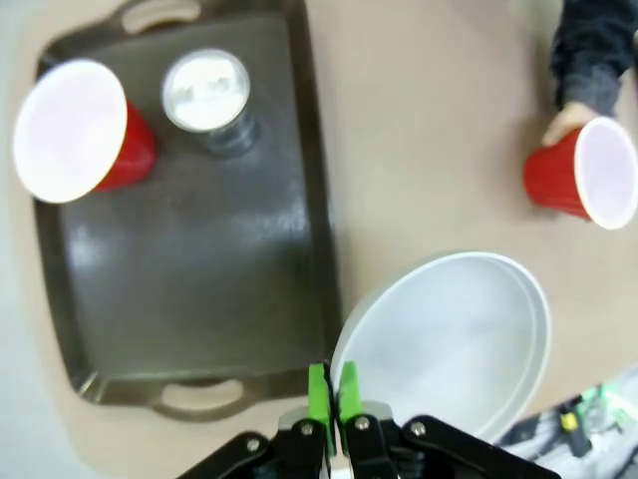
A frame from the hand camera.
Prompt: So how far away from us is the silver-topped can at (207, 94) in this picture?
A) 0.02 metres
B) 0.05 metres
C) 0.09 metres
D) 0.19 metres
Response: D)

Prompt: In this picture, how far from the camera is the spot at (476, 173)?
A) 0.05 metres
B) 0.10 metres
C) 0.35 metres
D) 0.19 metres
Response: C)

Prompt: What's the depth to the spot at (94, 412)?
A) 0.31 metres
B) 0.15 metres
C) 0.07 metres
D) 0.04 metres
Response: A)

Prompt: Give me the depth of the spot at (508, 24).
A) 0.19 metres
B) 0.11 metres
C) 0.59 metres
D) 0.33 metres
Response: D)

